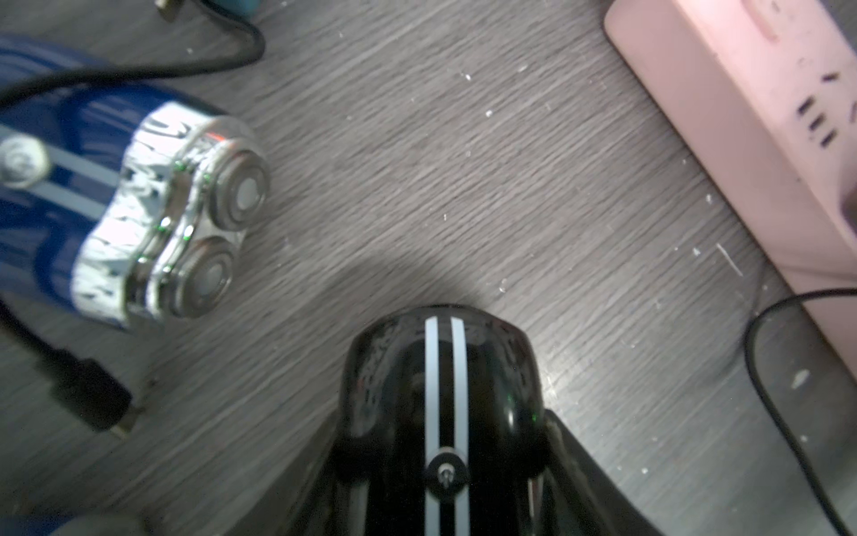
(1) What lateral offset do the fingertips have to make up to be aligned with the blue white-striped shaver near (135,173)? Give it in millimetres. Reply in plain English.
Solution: The sideways correction needed to align the end effector with the blue white-striped shaver near (135,173) is 62 mm left.
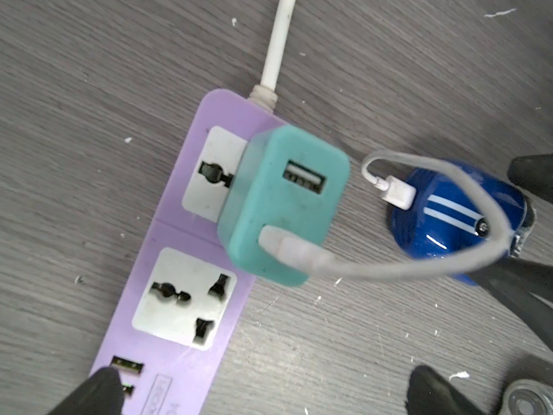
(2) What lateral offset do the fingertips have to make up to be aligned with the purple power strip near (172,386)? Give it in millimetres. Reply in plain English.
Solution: The sideways correction needed to align the end effector with the purple power strip near (172,386) is 35 mm left.
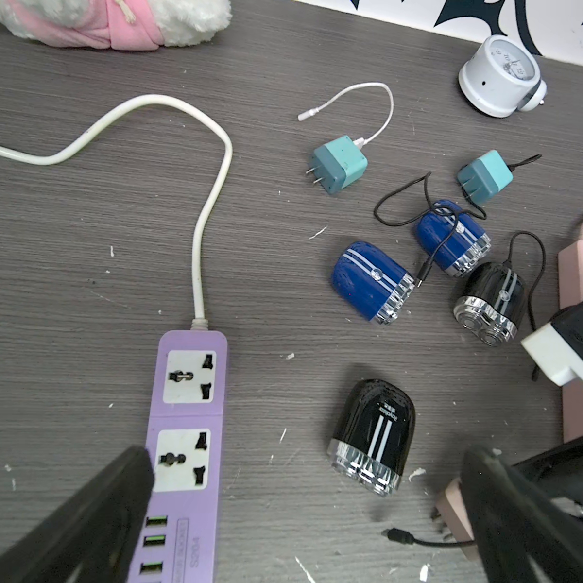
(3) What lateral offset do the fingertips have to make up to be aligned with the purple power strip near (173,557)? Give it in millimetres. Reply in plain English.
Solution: The sideways correction needed to align the end effector with the purple power strip near (173,557) is 75 mm left.
